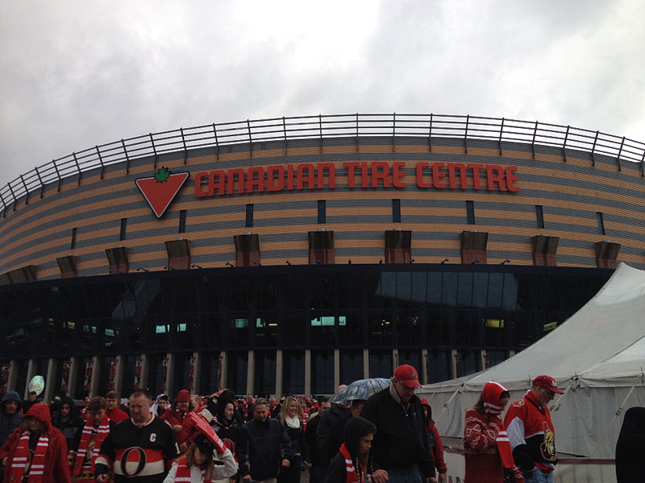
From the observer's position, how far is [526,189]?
44469 mm

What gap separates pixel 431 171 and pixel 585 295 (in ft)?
48.4

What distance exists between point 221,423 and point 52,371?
4229 cm

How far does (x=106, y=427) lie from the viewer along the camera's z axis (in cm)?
785

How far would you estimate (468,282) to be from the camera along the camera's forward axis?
129 feet

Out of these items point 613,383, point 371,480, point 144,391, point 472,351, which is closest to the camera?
point 371,480

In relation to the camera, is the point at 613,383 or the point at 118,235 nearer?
the point at 613,383

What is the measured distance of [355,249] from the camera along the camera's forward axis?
138 ft

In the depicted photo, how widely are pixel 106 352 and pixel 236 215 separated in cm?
1483

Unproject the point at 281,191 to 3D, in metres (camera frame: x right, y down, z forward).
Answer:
(-3.26, -3.97, 44.19)

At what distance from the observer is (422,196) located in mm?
43312

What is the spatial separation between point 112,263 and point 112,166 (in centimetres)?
954

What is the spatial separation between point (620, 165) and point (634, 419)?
50.0 m

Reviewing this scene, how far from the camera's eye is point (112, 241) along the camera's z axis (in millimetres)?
46844

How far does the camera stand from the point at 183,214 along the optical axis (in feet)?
148

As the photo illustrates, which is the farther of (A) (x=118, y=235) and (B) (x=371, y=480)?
(A) (x=118, y=235)

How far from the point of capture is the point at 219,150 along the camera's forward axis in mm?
46375

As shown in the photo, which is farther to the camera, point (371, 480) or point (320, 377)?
point (320, 377)

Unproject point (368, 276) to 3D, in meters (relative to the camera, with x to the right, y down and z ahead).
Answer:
(3.22, 2.48, 38.94)

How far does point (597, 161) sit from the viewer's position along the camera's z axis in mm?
47031

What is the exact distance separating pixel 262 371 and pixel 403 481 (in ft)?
121

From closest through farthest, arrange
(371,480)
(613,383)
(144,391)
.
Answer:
(371,480)
(144,391)
(613,383)

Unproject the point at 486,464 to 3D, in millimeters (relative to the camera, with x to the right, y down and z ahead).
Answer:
(1794, 2446, 6031)
